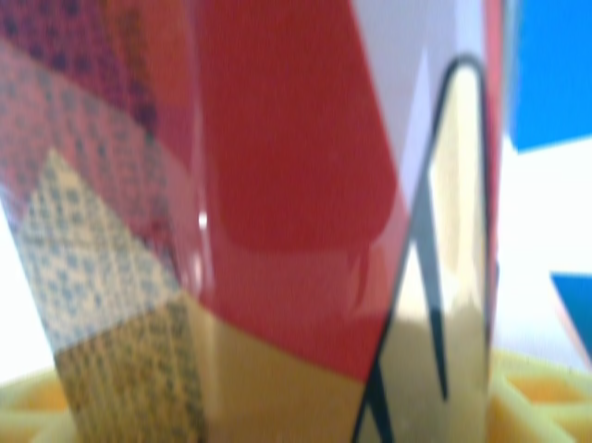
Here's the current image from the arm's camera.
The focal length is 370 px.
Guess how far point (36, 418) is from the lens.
Approximately 5.9 cm.
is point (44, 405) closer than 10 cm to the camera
Yes
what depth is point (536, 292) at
Maybe 34.8 cm.
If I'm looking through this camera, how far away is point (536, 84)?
Close to 24.1 cm.
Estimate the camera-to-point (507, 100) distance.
Depth: 25.8 cm.
